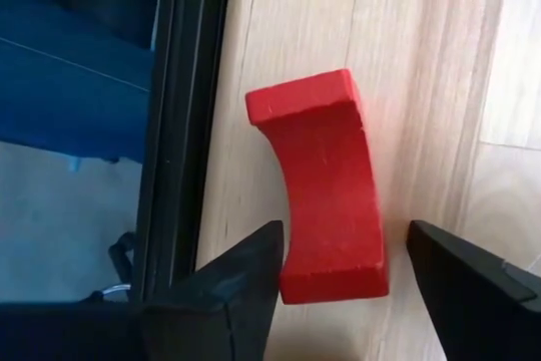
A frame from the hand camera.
Q: How far left or right should I steer the arm to line up with the red arch block in millimeters? Reply in plain English.
A: 9 mm left or so.
Q: How far left or right should I steer the arm to line up with the black frame rail in millimeters? Reply in plain English.
A: 62 mm left or so.
Q: Along the approach vector, what's the offset from the TCP to the black frame rail in millimeters? Reply in plain English.
A: Looks like 24 mm.
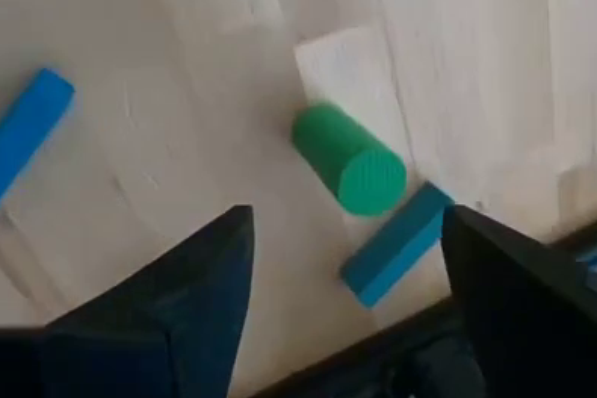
Q: How far left or right should I steer the arm to line up with the short blue block in millimeters? Reply in plain English.
A: 37 mm right or so.
Q: Along the approach vector, what's the offset from the TCP to the green cylinder in millimeters? Reply in plain English.
A: Looks like 78 mm.
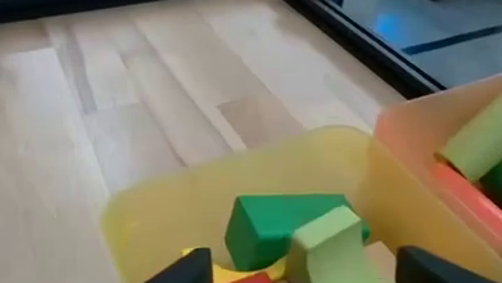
Q: How far left or right should I steer the arm to line up with the green block in millimeters? Reply in plain English.
A: 2 mm left or so.
Q: Along the approach vector, what's the offset from the TCP to the orange tray at pixel (x=416, y=130) in millimeters? Reply in plain English.
A: Looks like 137 mm.
